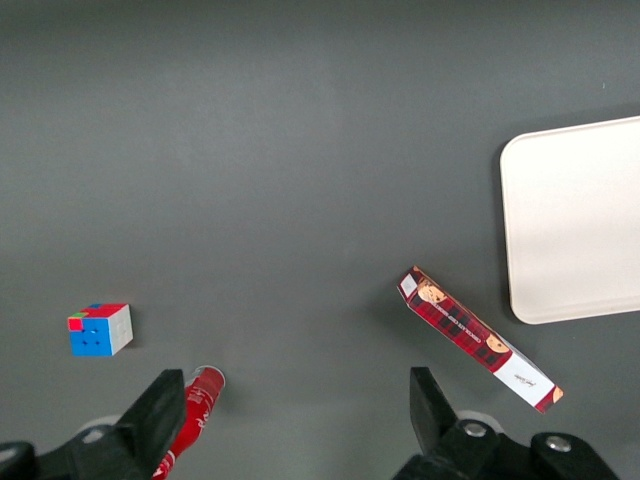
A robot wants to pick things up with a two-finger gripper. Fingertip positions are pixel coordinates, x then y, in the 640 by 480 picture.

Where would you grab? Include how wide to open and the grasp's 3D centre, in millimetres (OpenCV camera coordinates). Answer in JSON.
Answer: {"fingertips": [[85, 301], [121, 353]], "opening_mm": 90, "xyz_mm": [-314, 119, 551]}

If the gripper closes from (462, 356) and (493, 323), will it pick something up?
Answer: Yes

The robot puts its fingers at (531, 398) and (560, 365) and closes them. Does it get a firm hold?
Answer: No

